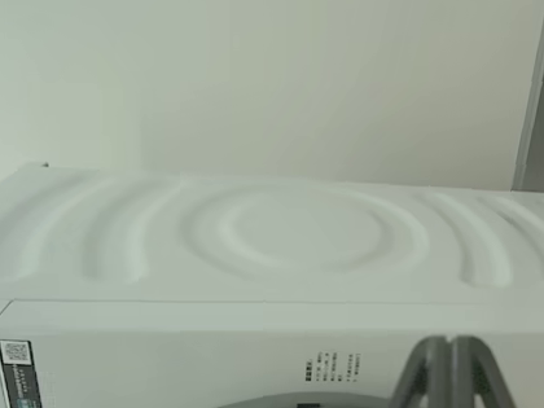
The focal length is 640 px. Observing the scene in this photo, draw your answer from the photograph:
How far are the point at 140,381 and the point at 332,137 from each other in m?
0.69

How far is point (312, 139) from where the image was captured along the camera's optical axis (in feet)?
3.63

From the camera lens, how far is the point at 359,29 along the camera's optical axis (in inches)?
41.60

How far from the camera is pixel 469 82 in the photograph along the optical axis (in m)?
1.07

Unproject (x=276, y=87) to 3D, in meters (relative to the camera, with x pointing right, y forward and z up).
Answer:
(0.011, 1.083, 0.177)

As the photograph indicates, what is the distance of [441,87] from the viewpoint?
1076 mm

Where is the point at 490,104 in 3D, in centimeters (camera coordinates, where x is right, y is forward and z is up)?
(36.2, 107.8, 17.3)

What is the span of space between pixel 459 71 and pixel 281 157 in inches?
12.70

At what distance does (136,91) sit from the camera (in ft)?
3.57

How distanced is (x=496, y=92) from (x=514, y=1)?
0.14 metres

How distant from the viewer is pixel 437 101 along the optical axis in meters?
1.08

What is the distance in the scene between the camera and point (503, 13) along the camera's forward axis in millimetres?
1042

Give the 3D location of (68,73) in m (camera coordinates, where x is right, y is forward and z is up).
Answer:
(-0.286, 1.075, 0.179)

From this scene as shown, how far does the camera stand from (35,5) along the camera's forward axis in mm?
1043

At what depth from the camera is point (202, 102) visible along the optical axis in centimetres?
109.2
